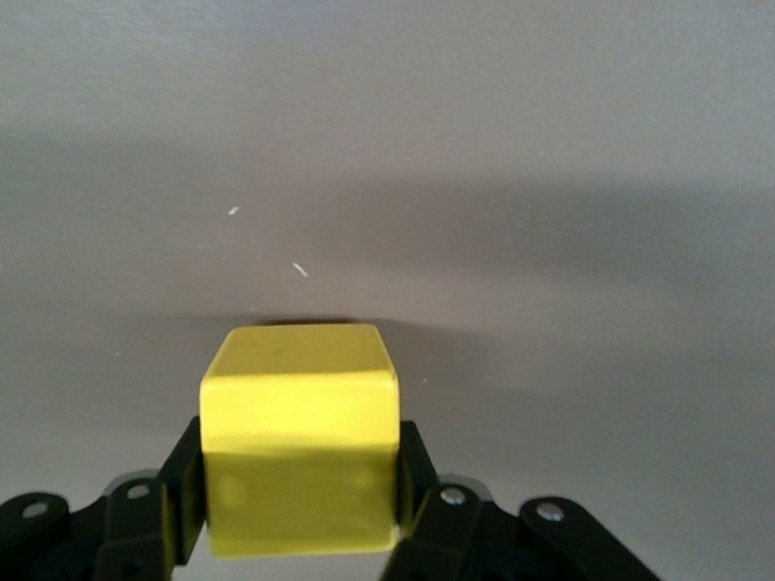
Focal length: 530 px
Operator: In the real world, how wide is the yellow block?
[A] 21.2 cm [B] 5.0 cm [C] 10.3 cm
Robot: B
